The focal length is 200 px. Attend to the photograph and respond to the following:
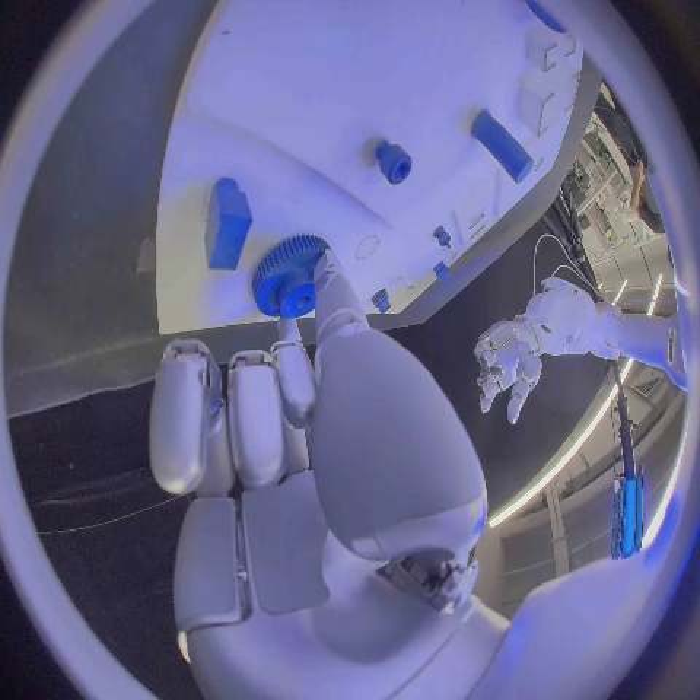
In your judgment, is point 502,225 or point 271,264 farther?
point 502,225

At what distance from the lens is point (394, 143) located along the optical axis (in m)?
0.07

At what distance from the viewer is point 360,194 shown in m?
0.09

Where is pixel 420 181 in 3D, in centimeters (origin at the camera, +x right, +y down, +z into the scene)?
(5.0, -8.7, 10.3)

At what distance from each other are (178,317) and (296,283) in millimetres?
82

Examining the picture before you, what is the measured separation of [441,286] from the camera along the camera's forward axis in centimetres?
40.9

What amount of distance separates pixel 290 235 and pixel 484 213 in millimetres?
242

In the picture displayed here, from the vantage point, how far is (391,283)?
0.817 ft

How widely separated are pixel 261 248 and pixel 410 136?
9.3 cm

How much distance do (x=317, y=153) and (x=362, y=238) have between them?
0.08 m

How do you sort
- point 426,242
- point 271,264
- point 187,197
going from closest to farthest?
point 187,197 < point 271,264 < point 426,242

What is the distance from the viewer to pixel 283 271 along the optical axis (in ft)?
0.38

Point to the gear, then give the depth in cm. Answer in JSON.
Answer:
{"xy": [292, 276], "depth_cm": 11.8}

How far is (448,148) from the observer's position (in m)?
0.08

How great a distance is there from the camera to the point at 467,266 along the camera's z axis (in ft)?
1.29

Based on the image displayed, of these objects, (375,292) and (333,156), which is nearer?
(333,156)

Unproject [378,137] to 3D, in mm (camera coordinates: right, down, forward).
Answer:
(15, -75, 67)

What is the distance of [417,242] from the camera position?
191 mm
